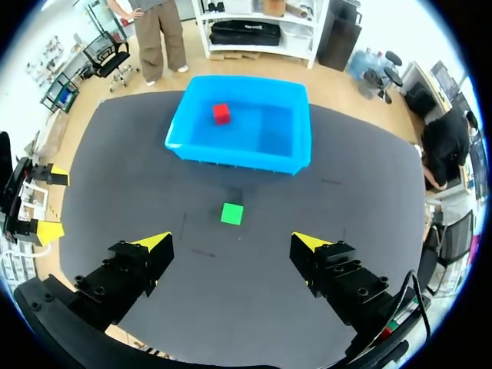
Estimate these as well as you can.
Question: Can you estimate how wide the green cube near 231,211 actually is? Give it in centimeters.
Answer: 3.1 centimeters.

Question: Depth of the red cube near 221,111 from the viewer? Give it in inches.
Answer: 11.5 inches.

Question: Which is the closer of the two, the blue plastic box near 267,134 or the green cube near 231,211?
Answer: The green cube.

